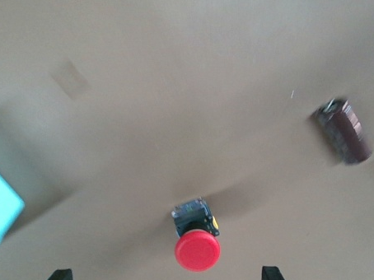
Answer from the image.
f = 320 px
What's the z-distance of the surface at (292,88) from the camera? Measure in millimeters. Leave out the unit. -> 311
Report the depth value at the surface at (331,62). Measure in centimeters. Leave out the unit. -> 30.6
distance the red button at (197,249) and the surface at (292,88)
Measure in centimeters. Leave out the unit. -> 17.7
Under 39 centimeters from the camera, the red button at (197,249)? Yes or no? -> yes
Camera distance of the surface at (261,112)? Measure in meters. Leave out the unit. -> 0.316
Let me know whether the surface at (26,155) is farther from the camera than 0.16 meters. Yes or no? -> yes
